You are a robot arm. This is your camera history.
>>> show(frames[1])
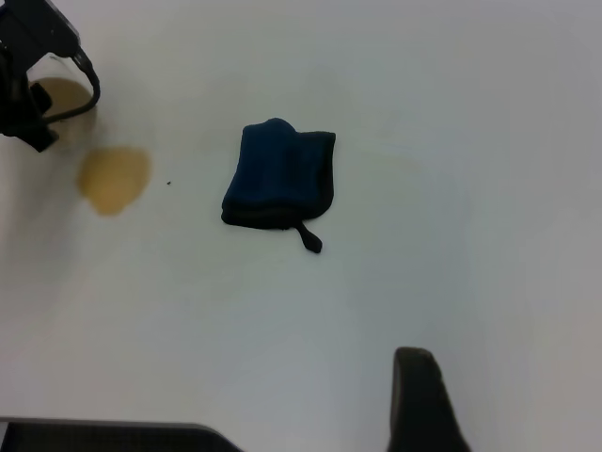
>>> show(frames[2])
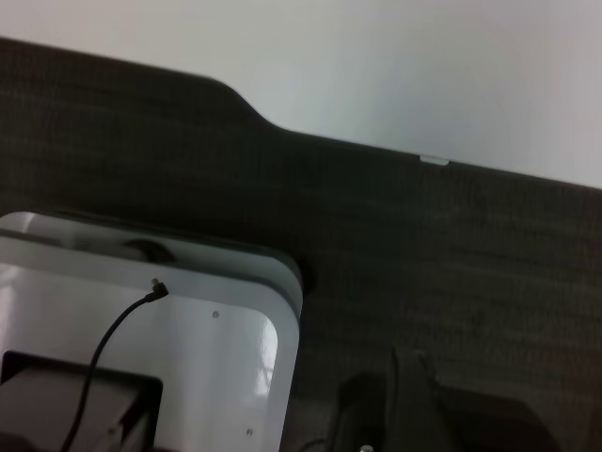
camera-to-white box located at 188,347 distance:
54 cm
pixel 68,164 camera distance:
126 cm
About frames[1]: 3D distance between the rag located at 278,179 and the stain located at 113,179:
18 cm
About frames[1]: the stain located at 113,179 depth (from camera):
60 cm
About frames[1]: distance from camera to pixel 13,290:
54 cm
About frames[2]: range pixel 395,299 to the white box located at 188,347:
80 cm
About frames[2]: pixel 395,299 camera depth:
127 cm
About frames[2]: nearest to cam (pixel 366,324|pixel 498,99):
pixel 498,99
